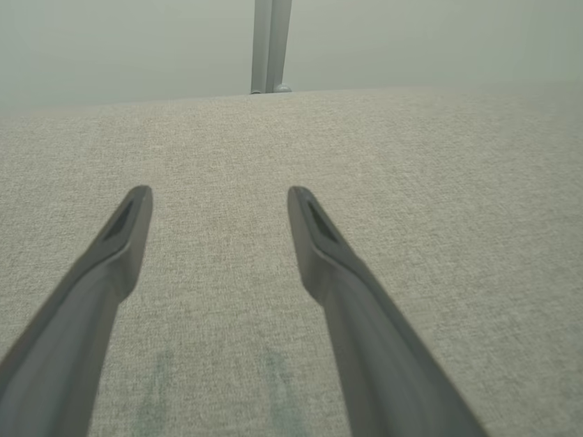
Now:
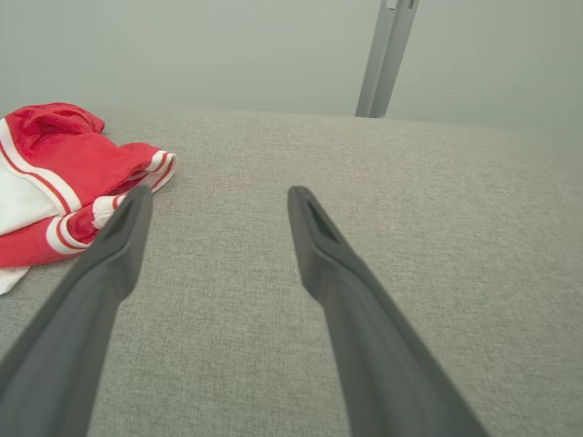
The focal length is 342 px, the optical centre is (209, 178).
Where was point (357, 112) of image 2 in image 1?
[252, 82]
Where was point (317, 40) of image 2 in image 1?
[195, 5]
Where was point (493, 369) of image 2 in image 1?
out of view
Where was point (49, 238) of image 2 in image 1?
out of view
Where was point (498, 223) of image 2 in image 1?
[407, 227]
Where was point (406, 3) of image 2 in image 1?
out of view
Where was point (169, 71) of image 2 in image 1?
[26, 60]
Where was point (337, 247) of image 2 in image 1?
on the gripper
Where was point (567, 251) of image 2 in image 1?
[492, 253]
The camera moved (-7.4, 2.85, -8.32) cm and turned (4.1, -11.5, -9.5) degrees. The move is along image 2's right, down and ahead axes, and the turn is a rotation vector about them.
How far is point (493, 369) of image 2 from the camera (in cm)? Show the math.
Same point in image 1: out of view, so can't triangulate
Depth by eye ≈ 16.7 cm
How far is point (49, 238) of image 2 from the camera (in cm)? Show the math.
Same point in image 1: out of view, so can't triangulate
Depth by eye ≈ 21.3 cm
